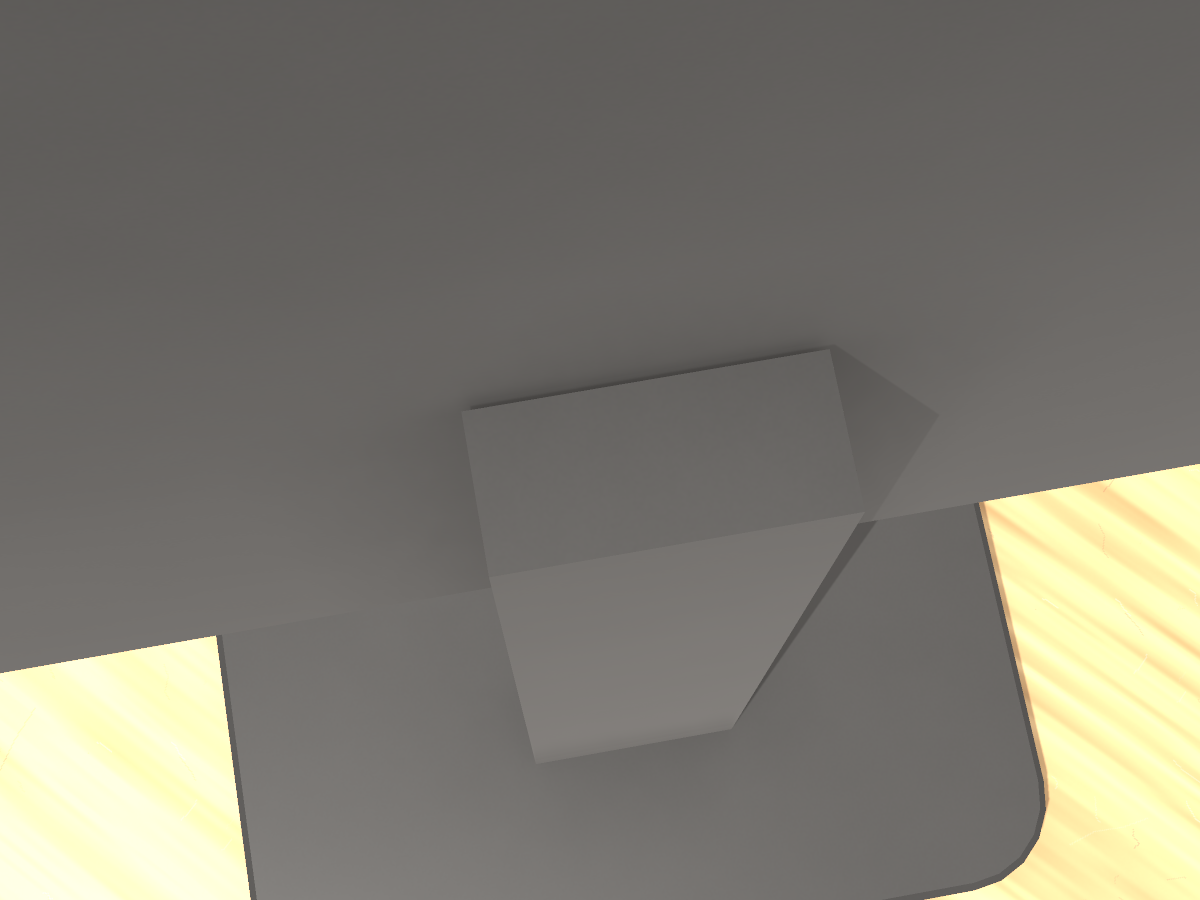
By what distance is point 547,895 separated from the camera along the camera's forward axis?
1.749 ft

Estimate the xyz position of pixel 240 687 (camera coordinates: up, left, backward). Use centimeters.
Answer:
(-6.6, 10.0, -54.7)

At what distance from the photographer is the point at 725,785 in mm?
541

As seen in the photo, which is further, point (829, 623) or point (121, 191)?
point (829, 623)

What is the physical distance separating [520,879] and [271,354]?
1.020ft

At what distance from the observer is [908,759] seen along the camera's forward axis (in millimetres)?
543

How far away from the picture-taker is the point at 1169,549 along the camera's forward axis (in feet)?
1.866

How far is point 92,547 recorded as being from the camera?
33.1cm

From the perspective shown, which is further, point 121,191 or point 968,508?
point 968,508

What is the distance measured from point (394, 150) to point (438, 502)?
0.496 feet

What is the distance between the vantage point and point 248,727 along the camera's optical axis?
54.4cm

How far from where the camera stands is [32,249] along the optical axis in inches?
8.12

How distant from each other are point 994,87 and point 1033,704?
1.224 ft

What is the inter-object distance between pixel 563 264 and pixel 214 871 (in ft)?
1.149

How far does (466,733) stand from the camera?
54.4 centimetres

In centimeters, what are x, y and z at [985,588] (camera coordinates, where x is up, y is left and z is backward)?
(-3.9, -10.9, -55.5)

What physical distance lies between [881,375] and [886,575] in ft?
0.814

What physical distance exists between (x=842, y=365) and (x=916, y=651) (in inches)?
10.24

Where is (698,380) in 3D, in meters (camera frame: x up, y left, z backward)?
(0.010, -0.014, -0.289)

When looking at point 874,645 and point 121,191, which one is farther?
point 874,645

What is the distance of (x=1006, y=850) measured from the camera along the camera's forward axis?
1.762ft
